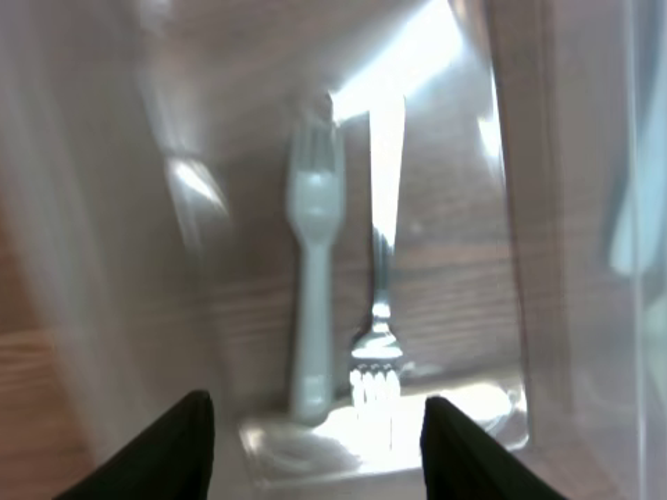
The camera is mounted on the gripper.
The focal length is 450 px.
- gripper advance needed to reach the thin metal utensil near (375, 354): 0.127 m
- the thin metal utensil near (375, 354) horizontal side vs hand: Right
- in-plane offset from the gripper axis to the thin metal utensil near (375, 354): 0.032 m to the right and 0.088 m down
